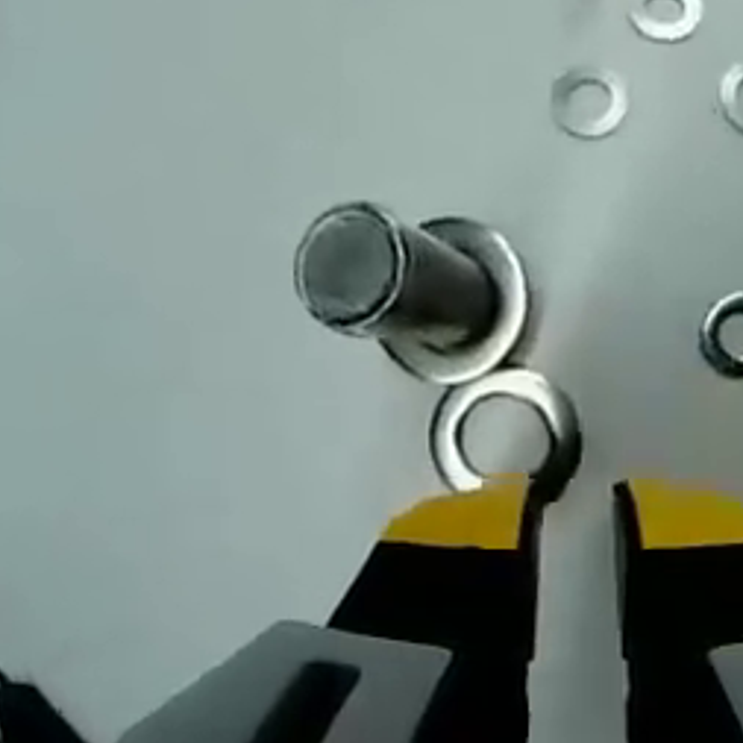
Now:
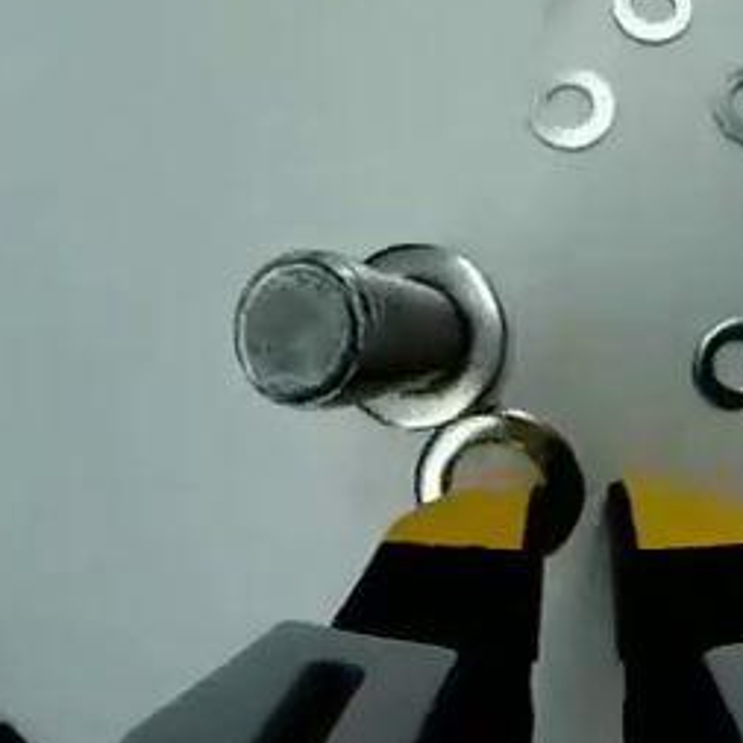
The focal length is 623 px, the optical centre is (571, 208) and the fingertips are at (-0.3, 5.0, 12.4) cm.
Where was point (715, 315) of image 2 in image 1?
[721, 290]
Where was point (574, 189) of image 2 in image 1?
[591, 172]
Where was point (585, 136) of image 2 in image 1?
[603, 126]
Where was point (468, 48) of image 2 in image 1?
[497, 49]
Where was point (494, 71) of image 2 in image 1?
[514, 68]
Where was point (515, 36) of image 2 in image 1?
[534, 37]
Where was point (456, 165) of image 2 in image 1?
[487, 152]
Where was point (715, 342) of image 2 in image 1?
[721, 314]
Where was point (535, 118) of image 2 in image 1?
[556, 110]
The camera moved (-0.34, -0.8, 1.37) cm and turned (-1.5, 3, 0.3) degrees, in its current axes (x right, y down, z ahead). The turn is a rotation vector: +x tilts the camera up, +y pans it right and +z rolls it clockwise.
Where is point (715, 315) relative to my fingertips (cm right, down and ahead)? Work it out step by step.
Match in image 1: (721, 290)
Lens distortion: small
With the camera's turn undone = (721, 290) rotated by (1.5, -3, -0.3) degrees = (687, 272)
Disparity in y = 272 - 315 = -43 px
Pixels from centre = 272 - 208 = 64 px
Depth = (focal length * move down - pixels from centre * move ahead) / disparity = (623 * (-0.8) - 64 * 1.37) / (-43) = (-498.4 - 87.68) / (-43) = -586.08 / (-43) = 13.6 cm
Right of the camera = (x - centre x) * depth / focal length = (715 - 571) * 13.6 / 623 = 3.1 cm
Down from the camera = (y - centre y) * depth / focal length = (315 - 208) * 13.6 / 623 = 2.3 cm
Offset = (right, down, depth) - fingertips = (3.1, 2.3, 13.6) - (-0.3, 5.0, 12.4) = (3.4, -2.7, 1.2) cm
If I closed now, would that point be between the fingertips? no
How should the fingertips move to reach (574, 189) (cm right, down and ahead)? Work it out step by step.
Match in image 1: (591, 172)
Lens distortion: small
With the camera's turn undone = (591, 172) rotated by (1.5, -3, -0.3) degrees = (558, 156)
Disparity in y = 156 - 189 = -33 px
Pixels from centre = 156 - 208 = -52 px
Depth = (focal length * move down - pixels from centre * move ahead) / disparity = (623 * (-0.8) - (-52) * 1.37) / (-33) = (-498.4 - (-71.24)) / (-33) = -427.16 / (-33) = 12.9 cm
Right of the camera = (x - centre x) * depth / focal length = (574 - 571) * 12.9 / 623 = 0.1 cm
Down from the camera = (y - centre y) * depth / focal length = (189 - 208) * 12.9 / 623 = -0.4 cm
Offset = (right, down, depth) - fingertips = (0.1, -0.4, 12.9) - (-0.3, 5.0, 12.4) = (0.4, -5.4, 0.5) cm
If I closed now, would that point be between the fingertips? no
